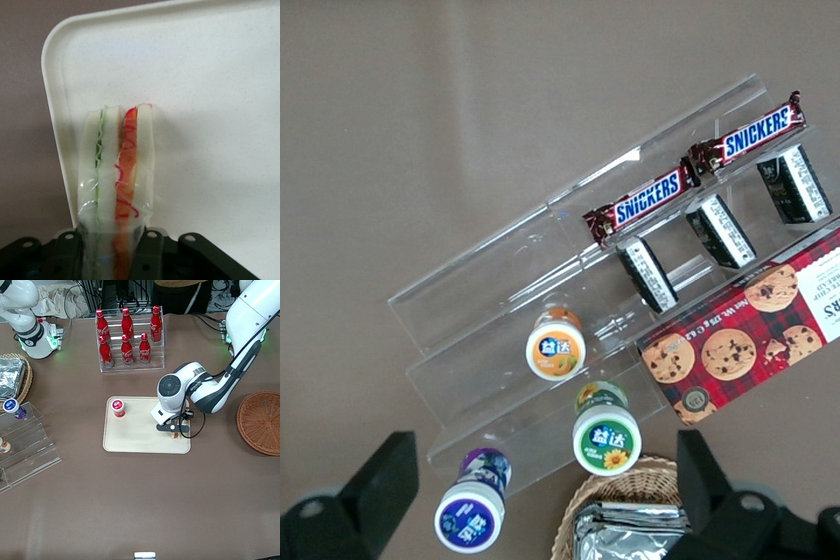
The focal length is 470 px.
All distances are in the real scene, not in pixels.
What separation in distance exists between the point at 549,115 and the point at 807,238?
32.1 cm

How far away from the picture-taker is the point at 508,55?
0.551 metres

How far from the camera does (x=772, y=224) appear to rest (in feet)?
1.826

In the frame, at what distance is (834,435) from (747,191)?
343mm

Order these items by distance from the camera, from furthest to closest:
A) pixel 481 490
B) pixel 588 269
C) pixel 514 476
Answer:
1. pixel 588 269
2. pixel 514 476
3. pixel 481 490

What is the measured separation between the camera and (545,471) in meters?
0.529

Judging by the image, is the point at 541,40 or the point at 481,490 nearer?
the point at 481,490

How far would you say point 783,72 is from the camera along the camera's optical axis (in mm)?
540

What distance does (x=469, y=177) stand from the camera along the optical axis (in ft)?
1.869

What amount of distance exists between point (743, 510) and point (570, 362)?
0.311 metres

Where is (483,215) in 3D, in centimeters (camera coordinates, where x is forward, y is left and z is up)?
(57.5, 9.4, 8.0)

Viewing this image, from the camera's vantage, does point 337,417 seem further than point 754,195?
Yes

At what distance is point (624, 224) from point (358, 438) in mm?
454

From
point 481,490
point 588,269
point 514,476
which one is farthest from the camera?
point 588,269

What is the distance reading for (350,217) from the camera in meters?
0.578

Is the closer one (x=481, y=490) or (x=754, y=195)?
(x=481, y=490)

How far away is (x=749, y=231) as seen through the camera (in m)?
0.561

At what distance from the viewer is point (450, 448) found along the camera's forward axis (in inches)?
19.98

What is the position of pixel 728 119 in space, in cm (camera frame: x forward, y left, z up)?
(54.8, -20.2, 19.3)

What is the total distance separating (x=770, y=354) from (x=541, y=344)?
0.204 meters

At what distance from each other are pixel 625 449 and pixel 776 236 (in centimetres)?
33.7

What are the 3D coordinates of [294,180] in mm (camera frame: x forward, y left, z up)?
(576, 318, 120)

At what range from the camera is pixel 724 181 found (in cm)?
44.1
